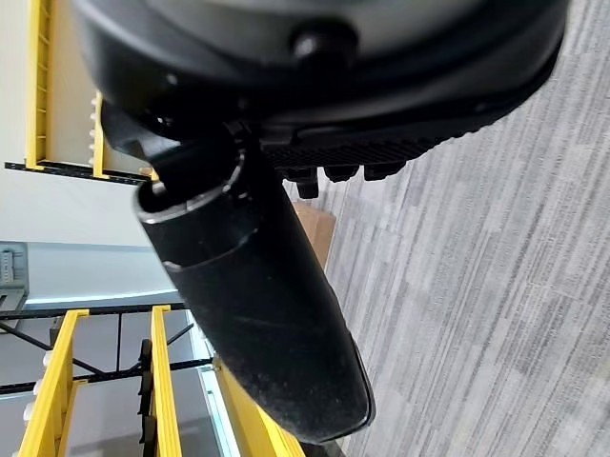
how far away is the surface at [309, 284] from the camera in this shot
Report lengths in m. -> 0.073 m
how far away is the surface at [485, 157] from the camera in this shot
Report lengths in m. -> 0.679 m
how far away is the surface at [568, 287] from the camera in this shot
Report lengths in m. -> 0.552 m
how far away is the surface at [328, 231] from the camera in this shot
Report lengths in m. -> 1.201 m
how far away is the surface at [390, 441] from the camera in this shot
Report lengths in m. -> 0.925 m
how far away is the surface at [360, 312] from the camera in this shot
Report lengths in m. -> 1.059 m
Judging from the image, how far is the surface at [360, 312] from the surface at [485, 157], in m? -> 0.639 m
Check: the surface at [203, 320] nearer than 0.1 m to camera? Reply YES or NO. -> YES
